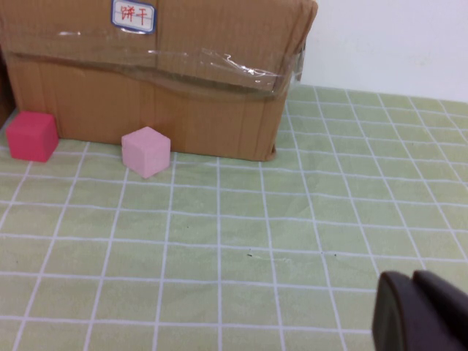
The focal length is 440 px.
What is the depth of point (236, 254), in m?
0.421
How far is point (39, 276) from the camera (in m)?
0.370
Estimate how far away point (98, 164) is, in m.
0.487
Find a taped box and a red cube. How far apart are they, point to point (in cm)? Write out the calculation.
Taped box: pixel (200, 71), depth ~ 44.4 cm
Red cube: pixel (31, 134), depth ~ 45.3 cm
Gap in the image plane ~ 18.3 cm
Depth gap = 45.3 - 44.4 = 0.9 cm
Straight-line distance = sqrt(gap in the image plane**2 + depth gap**2) = sqrt(18.3**2 + 0.9**2) = 18.3 cm
